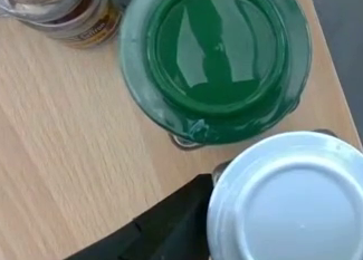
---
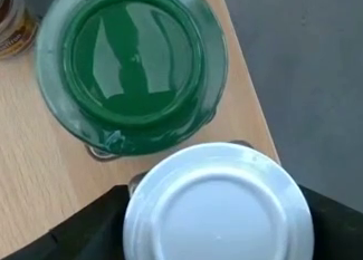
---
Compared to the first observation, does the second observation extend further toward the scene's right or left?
Right.
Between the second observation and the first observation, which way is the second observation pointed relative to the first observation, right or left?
Right.
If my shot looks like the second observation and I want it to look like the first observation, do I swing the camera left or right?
Left.
